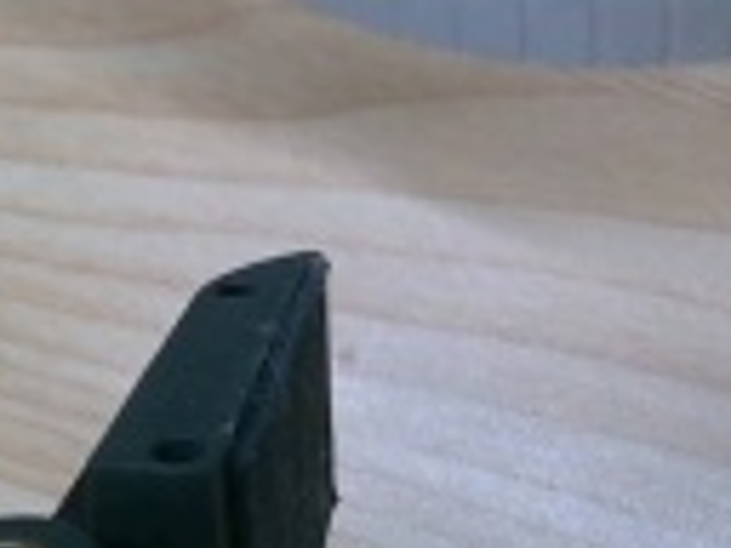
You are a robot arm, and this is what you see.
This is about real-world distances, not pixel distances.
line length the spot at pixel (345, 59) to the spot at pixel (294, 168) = 2 centimeters
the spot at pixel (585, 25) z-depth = 17 centimeters
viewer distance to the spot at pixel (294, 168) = 18 centimeters
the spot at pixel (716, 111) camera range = 17 centimeters
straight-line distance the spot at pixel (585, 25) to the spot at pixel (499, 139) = 2 centimeters
